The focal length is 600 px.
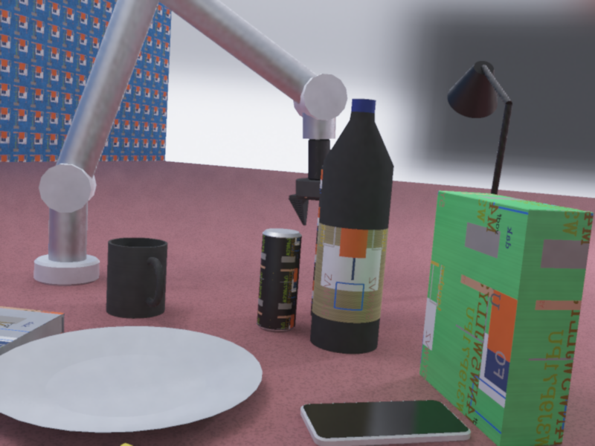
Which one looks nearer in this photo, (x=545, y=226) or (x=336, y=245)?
(x=545, y=226)

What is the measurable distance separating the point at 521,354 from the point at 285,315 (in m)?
0.348

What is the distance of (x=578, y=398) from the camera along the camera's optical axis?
644mm

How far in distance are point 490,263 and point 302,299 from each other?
18.33 inches

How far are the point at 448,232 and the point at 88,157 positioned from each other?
602 mm

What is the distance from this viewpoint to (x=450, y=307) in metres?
0.616

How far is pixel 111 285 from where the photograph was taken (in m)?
0.813

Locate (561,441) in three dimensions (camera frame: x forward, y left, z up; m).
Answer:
(0.535, -0.237, -0.196)

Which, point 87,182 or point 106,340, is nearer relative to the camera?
point 106,340

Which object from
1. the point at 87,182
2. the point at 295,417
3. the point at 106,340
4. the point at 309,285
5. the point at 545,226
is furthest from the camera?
the point at 309,285

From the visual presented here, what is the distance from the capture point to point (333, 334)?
2.401 ft

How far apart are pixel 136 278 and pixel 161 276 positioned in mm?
43

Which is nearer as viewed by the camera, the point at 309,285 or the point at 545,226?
the point at 545,226

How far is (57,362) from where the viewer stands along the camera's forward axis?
0.622 meters

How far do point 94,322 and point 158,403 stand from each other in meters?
0.272

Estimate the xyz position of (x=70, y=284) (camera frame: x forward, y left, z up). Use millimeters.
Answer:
(950, 363, -98)

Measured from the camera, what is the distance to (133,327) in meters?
0.716

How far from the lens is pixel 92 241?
1.341 metres

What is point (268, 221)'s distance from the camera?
190.5 cm

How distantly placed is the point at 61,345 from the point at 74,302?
0.735ft

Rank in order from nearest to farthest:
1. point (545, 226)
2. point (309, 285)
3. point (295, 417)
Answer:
1. point (545, 226)
2. point (295, 417)
3. point (309, 285)

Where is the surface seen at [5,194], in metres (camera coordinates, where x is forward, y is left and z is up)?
(2.116, 1.038, 0.102)

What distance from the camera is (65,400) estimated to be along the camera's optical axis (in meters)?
0.545
